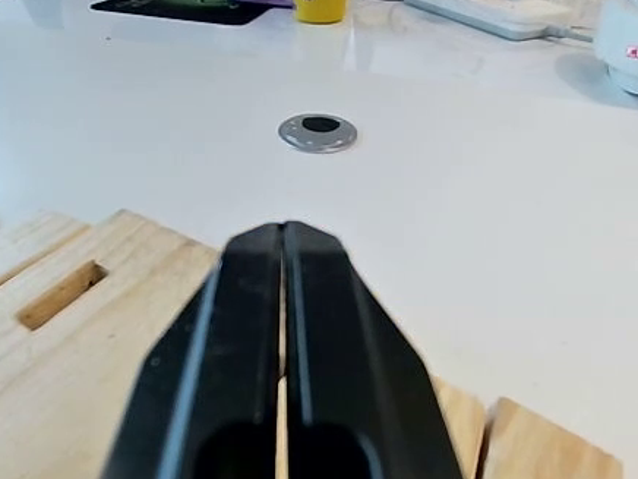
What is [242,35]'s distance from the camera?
518 millimetres

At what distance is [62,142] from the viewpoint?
29.8 cm

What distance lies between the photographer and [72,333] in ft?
0.497

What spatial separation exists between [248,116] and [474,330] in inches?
9.23

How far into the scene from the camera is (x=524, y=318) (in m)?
0.205

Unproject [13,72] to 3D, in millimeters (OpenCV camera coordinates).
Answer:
(-291, -160, 391)

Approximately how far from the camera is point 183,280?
0.175 metres

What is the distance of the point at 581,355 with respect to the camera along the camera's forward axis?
7.55 inches

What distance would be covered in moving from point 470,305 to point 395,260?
0.040 m

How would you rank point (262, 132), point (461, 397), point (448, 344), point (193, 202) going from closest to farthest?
point (461, 397), point (448, 344), point (193, 202), point (262, 132)

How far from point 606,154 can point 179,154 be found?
0.289 m

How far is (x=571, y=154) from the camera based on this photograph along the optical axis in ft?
1.047

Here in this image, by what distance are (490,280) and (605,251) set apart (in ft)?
0.221

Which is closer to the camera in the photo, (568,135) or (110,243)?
(110,243)

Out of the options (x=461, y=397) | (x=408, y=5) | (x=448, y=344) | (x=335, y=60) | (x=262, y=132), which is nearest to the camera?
(x=461, y=397)

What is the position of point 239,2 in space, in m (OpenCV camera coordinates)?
(-0.118, -0.352, 0.637)

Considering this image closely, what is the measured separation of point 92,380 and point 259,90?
305 millimetres

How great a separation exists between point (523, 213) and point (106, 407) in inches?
9.18

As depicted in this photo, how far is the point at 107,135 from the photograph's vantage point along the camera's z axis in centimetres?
30.9

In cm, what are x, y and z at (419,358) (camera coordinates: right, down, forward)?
(1.5, 1.8, 7.0)

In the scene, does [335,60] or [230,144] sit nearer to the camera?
[230,144]

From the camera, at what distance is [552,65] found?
465mm

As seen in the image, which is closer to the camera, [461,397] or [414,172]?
[461,397]
